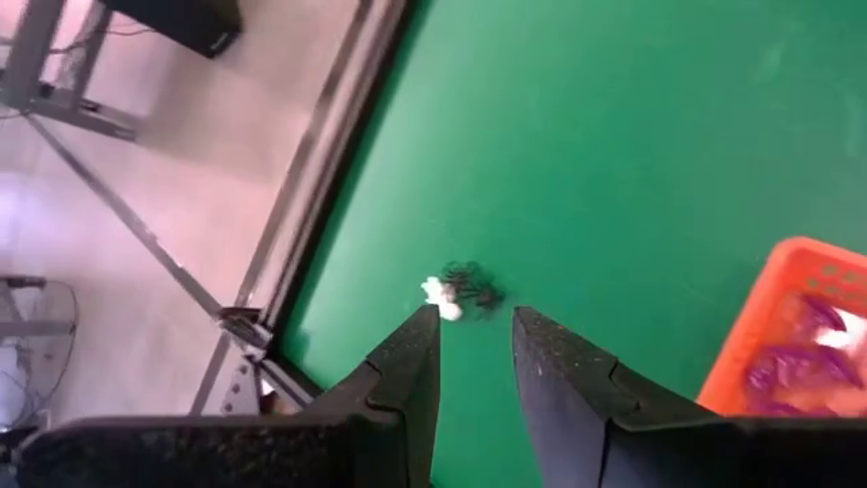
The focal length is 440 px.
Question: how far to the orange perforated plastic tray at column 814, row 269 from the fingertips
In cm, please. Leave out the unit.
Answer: 17.5

